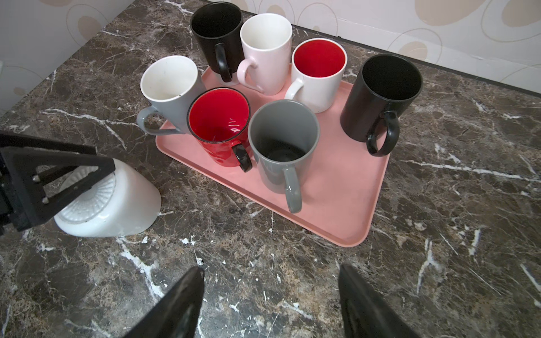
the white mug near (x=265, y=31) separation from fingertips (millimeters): 343
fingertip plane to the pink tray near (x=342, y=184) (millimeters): 196
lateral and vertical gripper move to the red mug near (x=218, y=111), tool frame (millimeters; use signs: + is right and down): -83, -28
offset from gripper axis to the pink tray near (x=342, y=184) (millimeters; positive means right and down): 114, 69
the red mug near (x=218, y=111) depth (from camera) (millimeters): 300
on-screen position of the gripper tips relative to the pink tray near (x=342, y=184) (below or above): below
